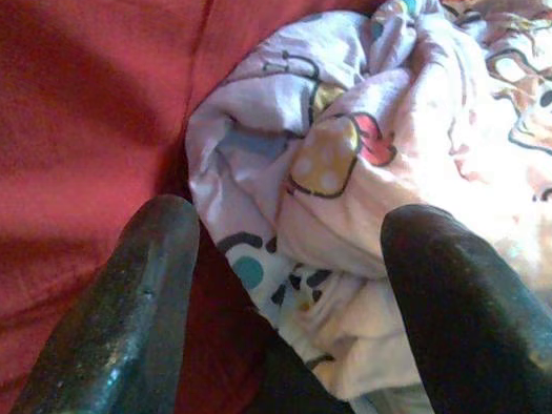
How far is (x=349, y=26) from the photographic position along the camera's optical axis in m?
0.420

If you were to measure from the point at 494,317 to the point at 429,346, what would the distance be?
23mm

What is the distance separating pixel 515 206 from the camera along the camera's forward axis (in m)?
0.264

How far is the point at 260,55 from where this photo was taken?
0.350 metres

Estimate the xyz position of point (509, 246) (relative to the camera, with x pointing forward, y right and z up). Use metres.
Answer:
(0.247, 0.132, -0.022)

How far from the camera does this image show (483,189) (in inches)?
13.65

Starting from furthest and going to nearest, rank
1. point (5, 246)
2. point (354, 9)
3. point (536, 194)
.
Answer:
1. point (354, 9)
2. point (536, 194)
3. point (5, 246)

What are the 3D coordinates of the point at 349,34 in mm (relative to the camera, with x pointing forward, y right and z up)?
(409, 70, 167)

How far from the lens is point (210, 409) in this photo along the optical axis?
58.3 centimetres

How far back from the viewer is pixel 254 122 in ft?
1.113

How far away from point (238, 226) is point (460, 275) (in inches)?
10.43

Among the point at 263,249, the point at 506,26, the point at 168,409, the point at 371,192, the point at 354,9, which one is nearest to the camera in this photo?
the point at 168,409

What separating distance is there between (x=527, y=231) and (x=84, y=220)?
261mm

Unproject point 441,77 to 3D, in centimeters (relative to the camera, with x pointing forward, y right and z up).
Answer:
(34.1, 13.1, 10.3)

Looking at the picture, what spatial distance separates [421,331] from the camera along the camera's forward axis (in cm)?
8.7

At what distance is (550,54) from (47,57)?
0.598m

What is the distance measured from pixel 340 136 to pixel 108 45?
160 mm

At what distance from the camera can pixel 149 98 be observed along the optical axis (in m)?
0.252

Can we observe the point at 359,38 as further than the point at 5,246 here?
Yes

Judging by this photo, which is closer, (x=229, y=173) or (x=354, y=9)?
(x=229, y=173)

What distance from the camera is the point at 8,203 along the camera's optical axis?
201 millimetres

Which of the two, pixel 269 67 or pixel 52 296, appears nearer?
pixel 52 296

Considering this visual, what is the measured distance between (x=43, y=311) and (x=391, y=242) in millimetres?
265
